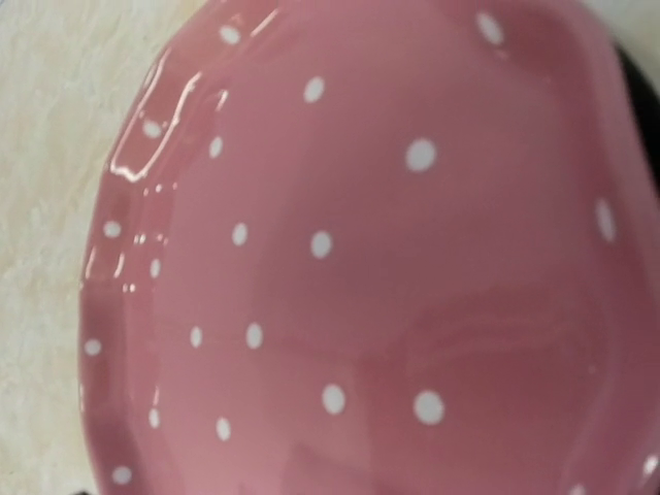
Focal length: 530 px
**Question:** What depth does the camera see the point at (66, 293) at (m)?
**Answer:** approx. 0.296 meters

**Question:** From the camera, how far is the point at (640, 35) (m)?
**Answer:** approx. 0.140 meters

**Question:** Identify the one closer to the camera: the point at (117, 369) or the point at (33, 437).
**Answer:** the point at (117, 369)

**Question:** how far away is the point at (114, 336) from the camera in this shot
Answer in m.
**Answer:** approx. 0.195 meters

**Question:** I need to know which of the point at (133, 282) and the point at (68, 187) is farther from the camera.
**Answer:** the point at (68, 187)

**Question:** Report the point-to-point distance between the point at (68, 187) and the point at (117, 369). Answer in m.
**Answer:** approx. 0.152 meters

